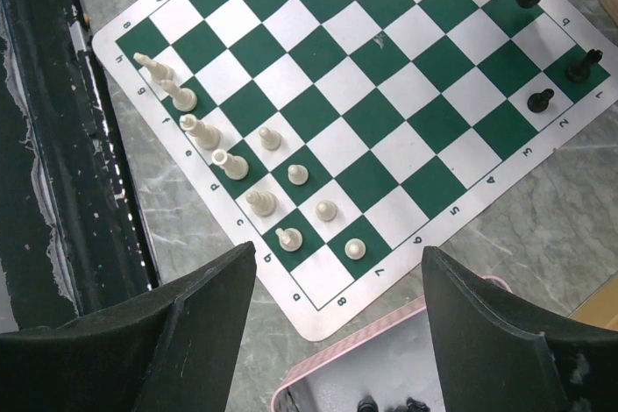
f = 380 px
- Say left or right: where is the board at (389, 81) relative to the gripper in the picture?
- Right
- In the photo, is the board at (389, 81) further right or further left than the black chessman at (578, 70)?
- Left
- Would the fingers be to the right of the black chessmen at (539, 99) in this picture?
- No
- Moving the gripper 93 millimeters ahead, are its fingertips left short of the black chessman?
- Yes
